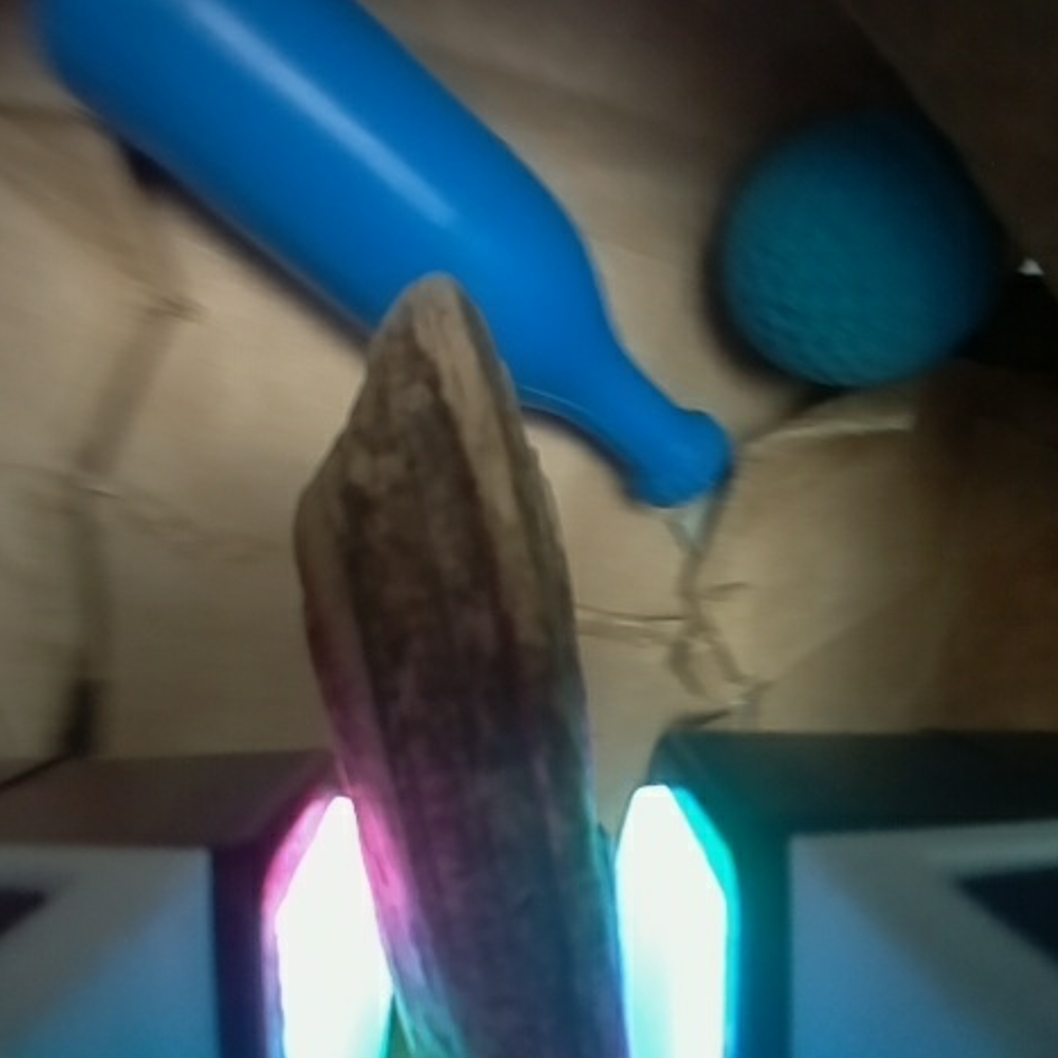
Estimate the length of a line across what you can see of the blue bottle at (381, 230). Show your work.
Actual span: about 3.1 cm
Endpoints: (328, 298), (473, 115)
Span in the image = sqrt((473 - 328)^2 + (298 - 115)^2) = 233 px
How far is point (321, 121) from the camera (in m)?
0.090
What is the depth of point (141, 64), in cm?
8.5
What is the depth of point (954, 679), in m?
0.147
